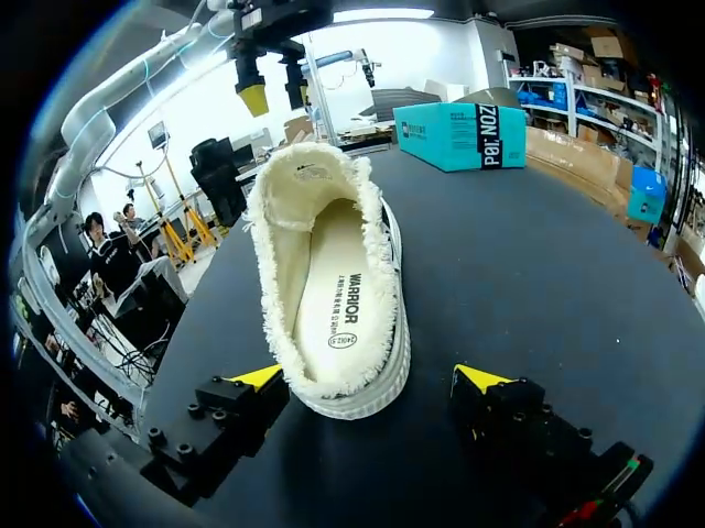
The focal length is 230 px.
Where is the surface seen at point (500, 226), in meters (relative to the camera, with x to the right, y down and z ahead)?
(0.158, -0.064, 0.237)

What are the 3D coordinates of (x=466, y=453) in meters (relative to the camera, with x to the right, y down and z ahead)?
(0.052, 0.091, 0.087)

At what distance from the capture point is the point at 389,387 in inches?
4.27

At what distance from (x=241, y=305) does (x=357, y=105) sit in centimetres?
317.1

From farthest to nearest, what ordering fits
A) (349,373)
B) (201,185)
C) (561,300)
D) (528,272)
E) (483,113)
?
(201,185), (483,113), (528,272), (561,300), (349,373)

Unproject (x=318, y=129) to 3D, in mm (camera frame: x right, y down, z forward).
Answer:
(-337, -1059, 1349)

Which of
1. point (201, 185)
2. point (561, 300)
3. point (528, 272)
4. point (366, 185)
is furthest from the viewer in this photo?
point (201, 185)

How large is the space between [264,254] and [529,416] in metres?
0.148

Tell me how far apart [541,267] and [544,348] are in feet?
0.300

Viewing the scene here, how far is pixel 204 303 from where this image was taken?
23.3cm

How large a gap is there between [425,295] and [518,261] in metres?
0.103

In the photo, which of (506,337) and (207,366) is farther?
(207,366)

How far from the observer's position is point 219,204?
1.654 metres

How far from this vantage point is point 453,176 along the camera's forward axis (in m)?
0.390

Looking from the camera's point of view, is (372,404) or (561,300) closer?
(372,404)

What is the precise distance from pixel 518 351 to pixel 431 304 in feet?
0.247

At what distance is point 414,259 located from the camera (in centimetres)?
21.8

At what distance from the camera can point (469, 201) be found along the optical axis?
297mm

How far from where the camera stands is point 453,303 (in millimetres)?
168

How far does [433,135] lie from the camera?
392 mm

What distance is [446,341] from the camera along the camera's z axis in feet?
0.475

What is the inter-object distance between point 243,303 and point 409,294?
16.7cm

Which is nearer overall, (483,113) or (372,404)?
(372,404)
